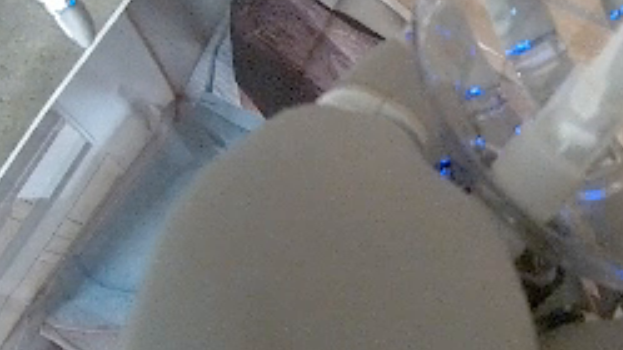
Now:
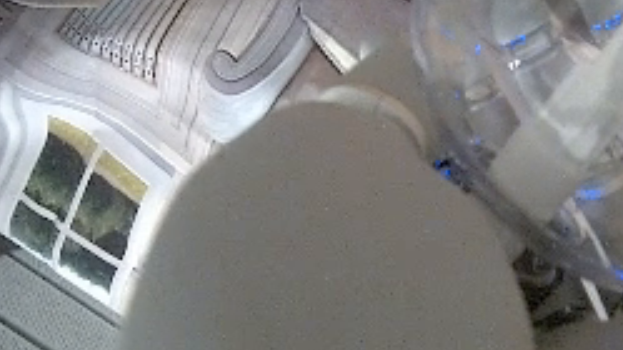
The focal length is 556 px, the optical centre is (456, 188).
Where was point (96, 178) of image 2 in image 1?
out of view
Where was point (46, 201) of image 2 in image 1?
out of view
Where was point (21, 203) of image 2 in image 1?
out of view
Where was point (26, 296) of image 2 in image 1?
out of view
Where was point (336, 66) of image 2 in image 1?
out of view
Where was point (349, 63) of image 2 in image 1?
out of view
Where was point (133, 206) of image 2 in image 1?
out of view
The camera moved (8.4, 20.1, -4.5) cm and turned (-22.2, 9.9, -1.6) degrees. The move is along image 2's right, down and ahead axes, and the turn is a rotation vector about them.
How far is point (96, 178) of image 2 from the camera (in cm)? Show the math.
Same point in image 1: out of view, so can't triangulate
Depth by eye ~ 74.7 cm
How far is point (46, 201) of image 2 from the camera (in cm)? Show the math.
Same point in image 1: out of view, so can't triangulate
Depth by eye ~ 76.6 cm
